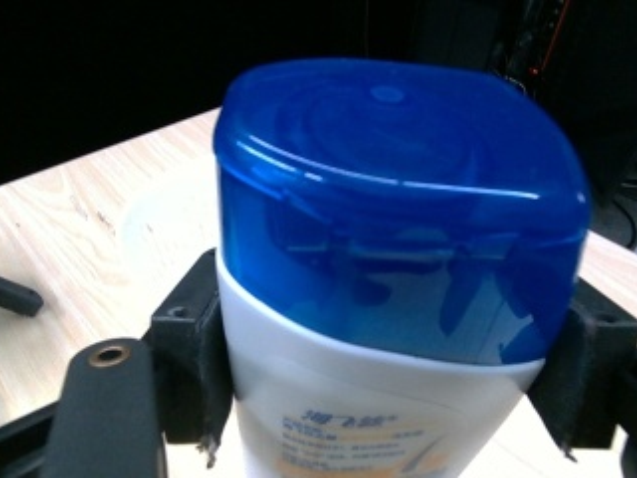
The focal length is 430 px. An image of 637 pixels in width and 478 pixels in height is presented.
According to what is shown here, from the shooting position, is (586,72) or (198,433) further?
(586,72)

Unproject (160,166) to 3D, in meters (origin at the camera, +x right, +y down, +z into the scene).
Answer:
(-0.173, -0.080, 0.477)

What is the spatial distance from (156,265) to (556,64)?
1.763 meters

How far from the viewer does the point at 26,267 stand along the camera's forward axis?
1.214 ft

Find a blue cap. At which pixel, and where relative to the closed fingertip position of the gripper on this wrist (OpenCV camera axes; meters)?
(397, 210), offset (-0.002, -0.010, -0.061)

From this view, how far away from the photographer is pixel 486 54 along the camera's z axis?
3.986 feet

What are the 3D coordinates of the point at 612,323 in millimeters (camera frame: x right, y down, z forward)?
(47, 13, 67)

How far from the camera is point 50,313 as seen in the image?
0.338m

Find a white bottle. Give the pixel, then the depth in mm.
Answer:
[347,397], 66 mm

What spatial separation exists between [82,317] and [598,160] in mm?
1554

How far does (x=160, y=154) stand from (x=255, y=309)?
1.560 ft

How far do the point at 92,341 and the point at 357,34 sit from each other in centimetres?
133.1

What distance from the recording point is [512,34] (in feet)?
4.974

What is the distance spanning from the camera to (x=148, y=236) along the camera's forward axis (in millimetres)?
401

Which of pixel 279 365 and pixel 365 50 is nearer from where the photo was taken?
pixel 279 365

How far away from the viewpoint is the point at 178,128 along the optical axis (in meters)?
0.536

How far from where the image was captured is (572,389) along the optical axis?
71 millimetres

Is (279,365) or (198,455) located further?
(198,455)

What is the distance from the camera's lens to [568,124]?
5.150 feet
